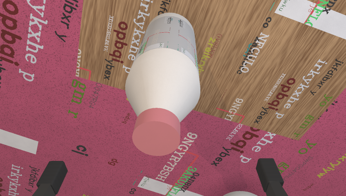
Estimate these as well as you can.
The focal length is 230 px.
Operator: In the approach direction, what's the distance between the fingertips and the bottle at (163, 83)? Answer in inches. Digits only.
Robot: 2
